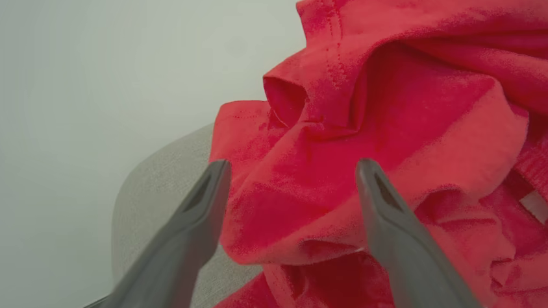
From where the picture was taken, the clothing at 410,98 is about 13.4 centimeters away.
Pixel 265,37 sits 46.1 centimeters from the camera.
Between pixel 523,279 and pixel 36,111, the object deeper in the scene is pixel 36,111.
